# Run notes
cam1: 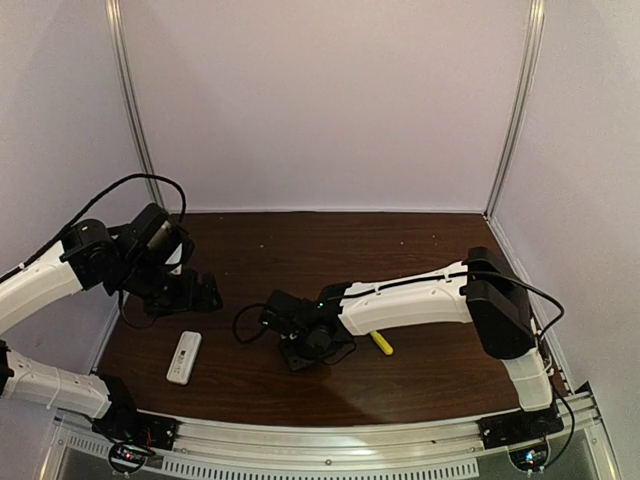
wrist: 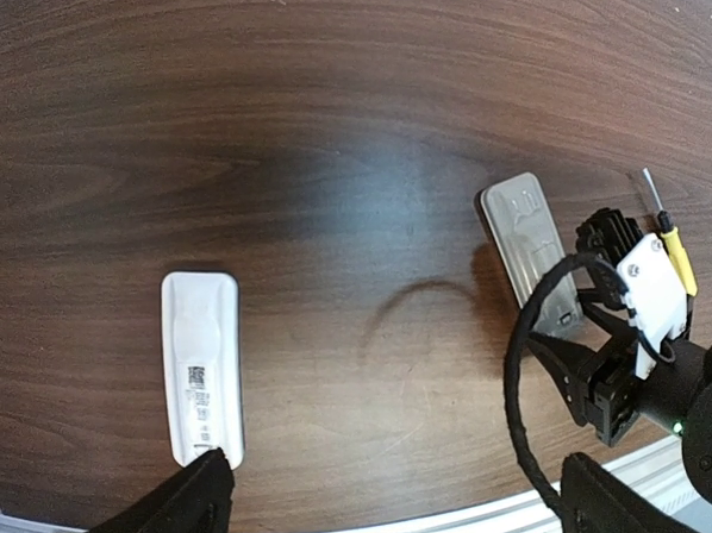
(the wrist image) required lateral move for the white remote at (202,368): Left.
